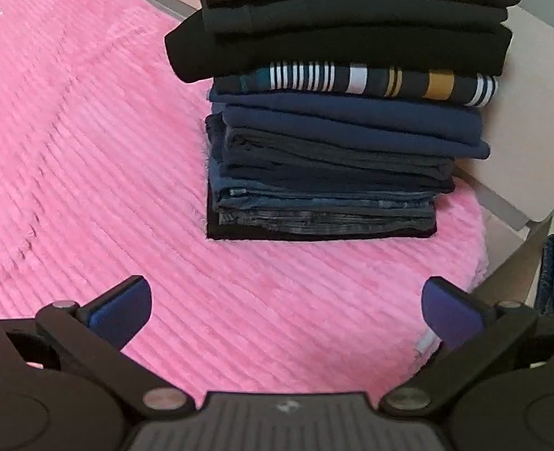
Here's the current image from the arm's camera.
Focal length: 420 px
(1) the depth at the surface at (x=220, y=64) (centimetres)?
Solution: about 37.6 centimeters
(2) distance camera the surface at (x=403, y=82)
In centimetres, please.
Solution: about 40.8 centimeters
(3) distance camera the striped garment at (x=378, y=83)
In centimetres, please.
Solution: about 40.7 centimeters
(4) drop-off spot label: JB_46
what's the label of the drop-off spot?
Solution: JB_46
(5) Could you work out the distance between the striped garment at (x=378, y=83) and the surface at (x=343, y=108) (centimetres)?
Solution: about 4.9 centimeters
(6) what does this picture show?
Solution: a stack of folded dark clothes sits on a fuzzy pink surface, with a dark two-fingered gripper at the bottom of the view.
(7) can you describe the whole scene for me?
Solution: a neat pile of folded clothes, mostly black and navy with one striped piece, rests on a soft pink textured cover. two dark gripper fingers with bluish pads reach in from the bottom corners. a pale surface shows along the right side.
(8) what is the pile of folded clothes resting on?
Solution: it's resting on a fuzzy pink cover.
